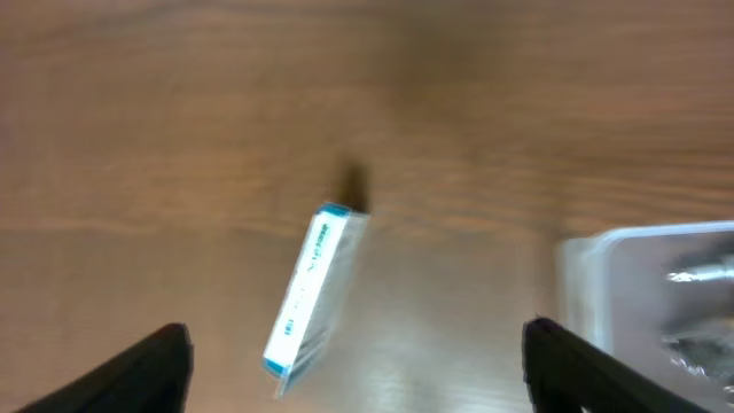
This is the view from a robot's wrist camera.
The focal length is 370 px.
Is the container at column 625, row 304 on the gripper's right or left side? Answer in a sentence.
That's right.

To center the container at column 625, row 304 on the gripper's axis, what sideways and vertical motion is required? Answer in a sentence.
It's 0.218 m right and 0.139 m down.

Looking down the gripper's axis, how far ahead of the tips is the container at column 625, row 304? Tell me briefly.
0.174 m.

